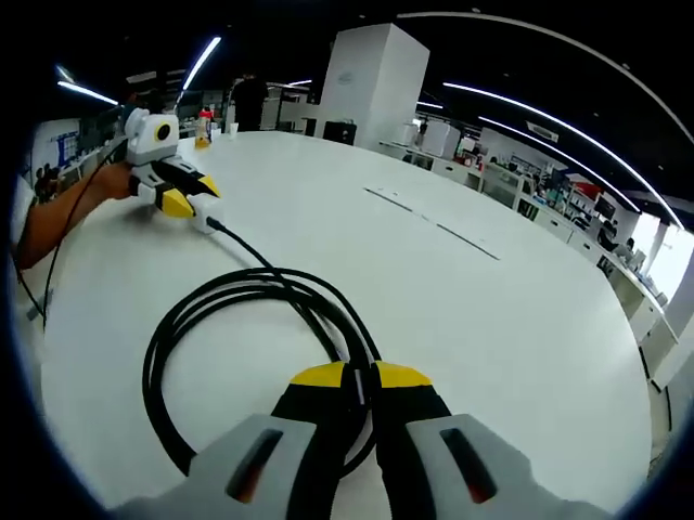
1. Find the real distance, not the image one, between the spot at pixel (x=325, y=350) and the spot at pixel (x=301, y=380). Answer in cm. Number only.
5.6
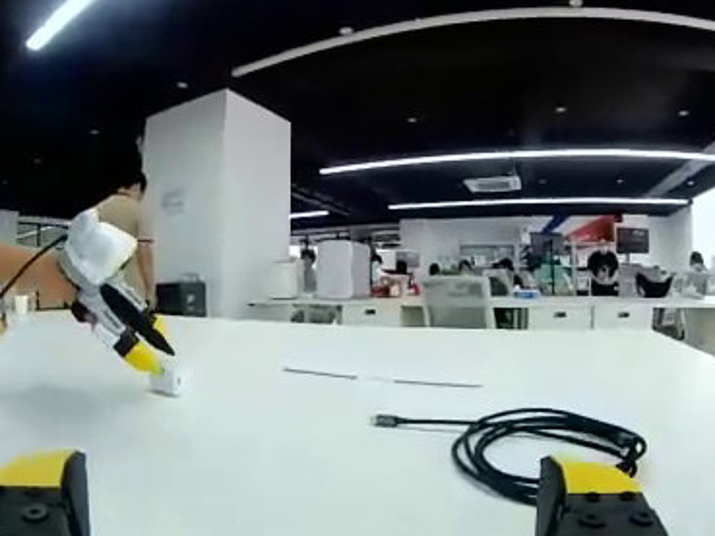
2. Find the real distance, not the image one, between the spot at pixel (x=322, y=169) and the spot at pixel (x=500, y=283). Answer in cm. Number only.
314.1
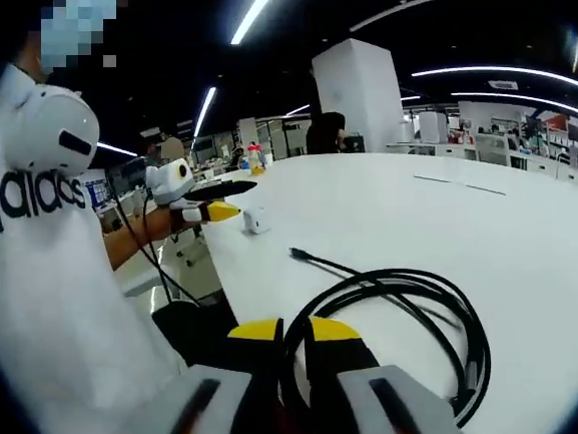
3. Find the real distance, not the image one, between the spot at pixel (x=387, y=59) and the spot at pixel (x=391, y=87). Answer in cm. Number only.
43.0
